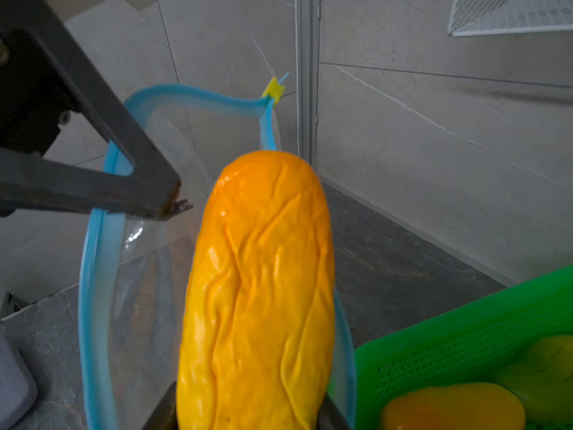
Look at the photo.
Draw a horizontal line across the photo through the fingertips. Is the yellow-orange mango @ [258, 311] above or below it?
above
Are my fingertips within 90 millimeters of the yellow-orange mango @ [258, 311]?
yep
